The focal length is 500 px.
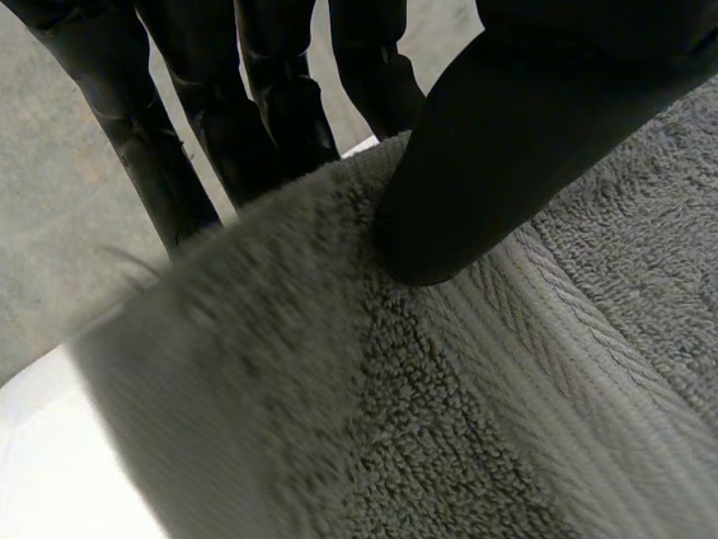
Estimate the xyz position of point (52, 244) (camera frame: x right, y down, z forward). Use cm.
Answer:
(-34.6, -2.8, 55.2)

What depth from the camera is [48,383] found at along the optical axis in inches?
19.72

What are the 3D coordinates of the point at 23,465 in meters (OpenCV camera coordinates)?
(-0.274, 0.161, 0.396)

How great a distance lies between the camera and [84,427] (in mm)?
408

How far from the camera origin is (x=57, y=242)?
21.79 inches

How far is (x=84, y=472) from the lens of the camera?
0.362 meters

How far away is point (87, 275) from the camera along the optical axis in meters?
0.575

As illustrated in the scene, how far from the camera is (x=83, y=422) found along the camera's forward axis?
41.3 cm

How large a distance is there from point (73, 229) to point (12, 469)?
26.6 cm

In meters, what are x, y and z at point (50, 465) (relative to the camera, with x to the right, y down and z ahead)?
(-0.243, 0.155, 0.382)

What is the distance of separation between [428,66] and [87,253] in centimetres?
50.7

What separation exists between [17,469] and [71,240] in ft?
0.854

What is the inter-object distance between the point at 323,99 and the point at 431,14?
0.639ft

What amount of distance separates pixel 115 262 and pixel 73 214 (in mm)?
71

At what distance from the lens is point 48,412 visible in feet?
1.476

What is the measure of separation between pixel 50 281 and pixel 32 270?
2.2 centimetres

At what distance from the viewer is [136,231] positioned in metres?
0.587

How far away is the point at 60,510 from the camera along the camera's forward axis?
0.341m
